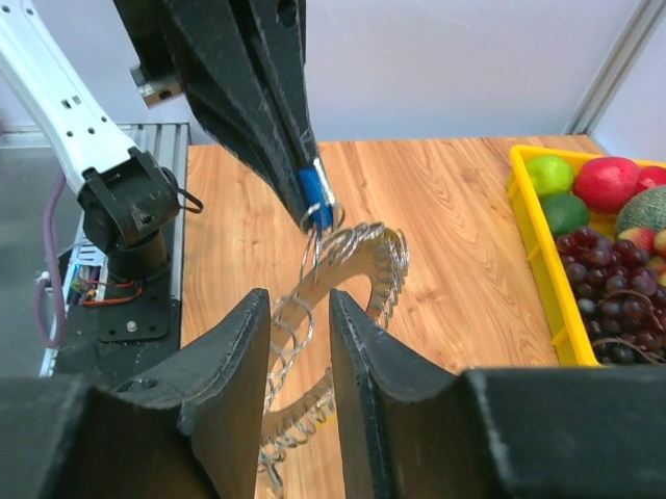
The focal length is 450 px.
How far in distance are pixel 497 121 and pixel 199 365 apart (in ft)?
2.822

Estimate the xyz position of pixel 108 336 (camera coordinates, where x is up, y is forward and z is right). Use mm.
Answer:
(-89, 442, -230)

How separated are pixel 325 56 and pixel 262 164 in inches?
22.16

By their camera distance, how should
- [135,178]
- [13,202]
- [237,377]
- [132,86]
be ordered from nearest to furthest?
[237,377]
[135,178]
[13,202]
[132,86]

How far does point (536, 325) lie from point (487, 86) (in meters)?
0.445

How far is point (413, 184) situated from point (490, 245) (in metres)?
0.147

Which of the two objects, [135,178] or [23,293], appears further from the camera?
[23,293]

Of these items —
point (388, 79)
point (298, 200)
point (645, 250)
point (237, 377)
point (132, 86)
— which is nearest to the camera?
point (237, 377)

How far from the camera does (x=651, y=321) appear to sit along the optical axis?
449mm

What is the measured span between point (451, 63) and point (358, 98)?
0.518 ft

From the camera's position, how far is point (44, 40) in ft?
1.236

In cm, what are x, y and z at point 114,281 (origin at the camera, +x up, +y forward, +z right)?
(-3.5, 48.1, -24.3)

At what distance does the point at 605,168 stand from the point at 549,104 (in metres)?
0.273

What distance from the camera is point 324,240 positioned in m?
0.162

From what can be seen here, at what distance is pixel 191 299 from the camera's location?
1.624 ft

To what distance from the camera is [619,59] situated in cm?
77.3

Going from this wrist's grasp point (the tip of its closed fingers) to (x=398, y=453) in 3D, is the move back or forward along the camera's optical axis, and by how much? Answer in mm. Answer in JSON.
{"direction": "back", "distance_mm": 92}

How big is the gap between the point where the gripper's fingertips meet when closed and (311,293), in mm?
20

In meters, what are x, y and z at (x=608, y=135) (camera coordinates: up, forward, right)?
(0.206, 0.831, 0.494)

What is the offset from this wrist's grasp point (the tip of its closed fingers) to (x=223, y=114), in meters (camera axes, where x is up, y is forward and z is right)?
(0.072, 0.031, -0.029)

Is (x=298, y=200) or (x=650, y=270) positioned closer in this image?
(x=298, y=200)

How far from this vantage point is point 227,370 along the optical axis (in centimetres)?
8.0

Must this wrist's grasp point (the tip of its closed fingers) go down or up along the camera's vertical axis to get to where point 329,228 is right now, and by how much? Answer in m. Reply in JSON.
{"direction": "up", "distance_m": 0.025}

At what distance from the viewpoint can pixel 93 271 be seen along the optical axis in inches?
19.64

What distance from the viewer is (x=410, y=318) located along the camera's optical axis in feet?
1.687

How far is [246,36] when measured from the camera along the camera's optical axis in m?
0.152

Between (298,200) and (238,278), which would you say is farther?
(238,278)
